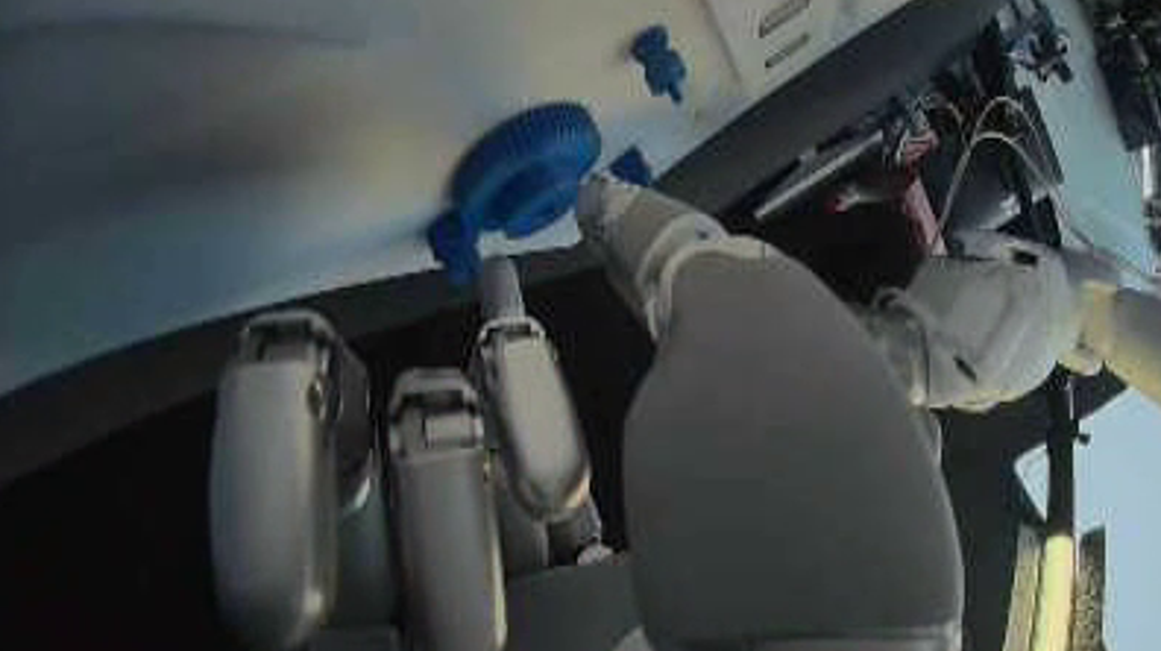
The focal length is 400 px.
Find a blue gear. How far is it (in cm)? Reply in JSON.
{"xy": [529, 168], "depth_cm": 13.5}
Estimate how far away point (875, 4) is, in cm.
15.0
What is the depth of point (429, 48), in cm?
7.6
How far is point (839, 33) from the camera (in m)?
0.177
